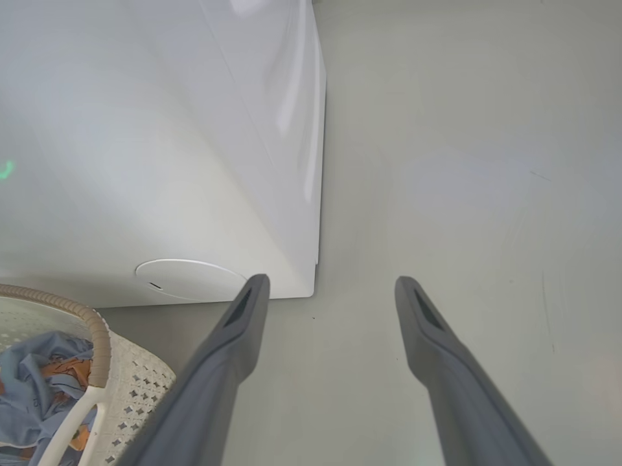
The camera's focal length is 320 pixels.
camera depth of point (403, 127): 50 cm
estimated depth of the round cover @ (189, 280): 33 cm
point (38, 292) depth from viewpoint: 30 cm
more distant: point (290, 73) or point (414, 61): Point (414, 61)
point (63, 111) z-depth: 16 cm
